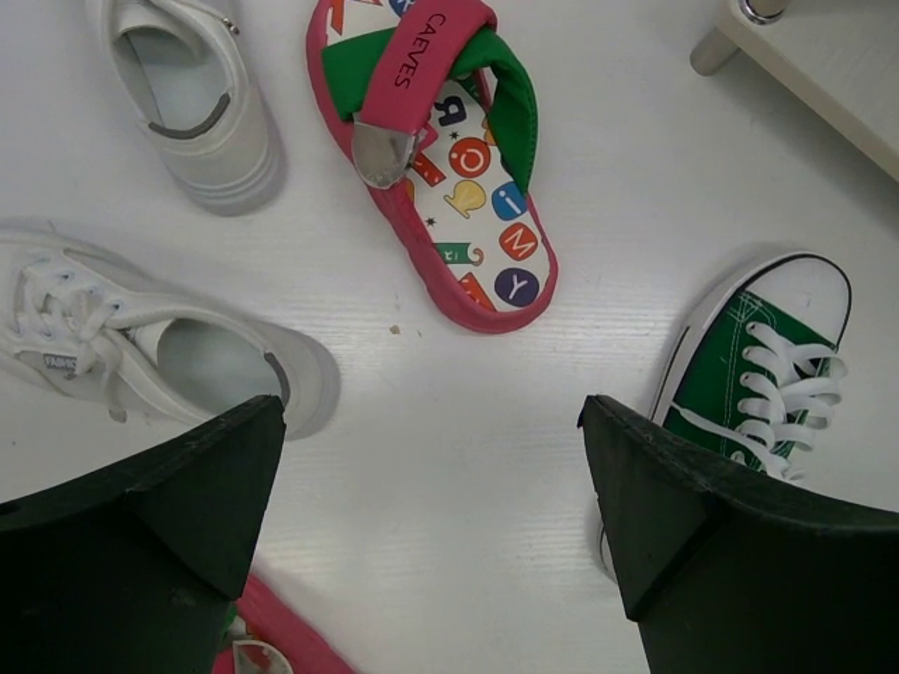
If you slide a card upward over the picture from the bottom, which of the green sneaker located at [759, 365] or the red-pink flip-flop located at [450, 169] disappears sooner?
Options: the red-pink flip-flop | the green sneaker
the green sneaker
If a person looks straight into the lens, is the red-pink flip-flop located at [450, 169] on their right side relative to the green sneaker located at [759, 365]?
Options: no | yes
yes
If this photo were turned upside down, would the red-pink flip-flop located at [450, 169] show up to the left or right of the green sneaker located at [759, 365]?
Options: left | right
right
